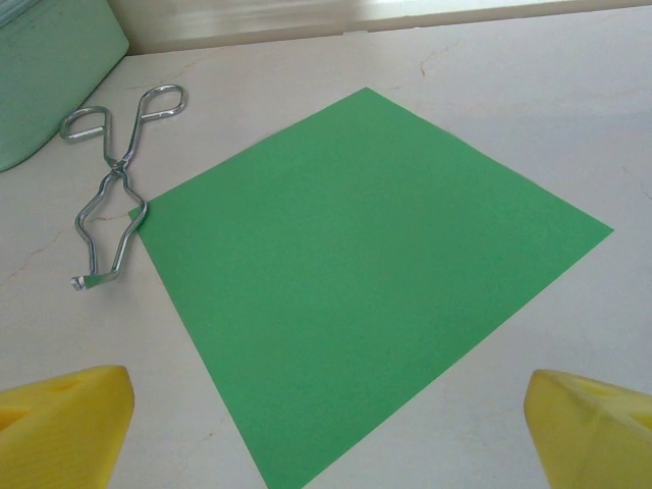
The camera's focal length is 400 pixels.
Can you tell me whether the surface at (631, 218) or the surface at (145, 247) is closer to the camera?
The surface at (631, 218)
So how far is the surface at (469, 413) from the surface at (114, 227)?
0.22 m
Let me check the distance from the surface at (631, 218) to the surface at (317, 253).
0.16 m
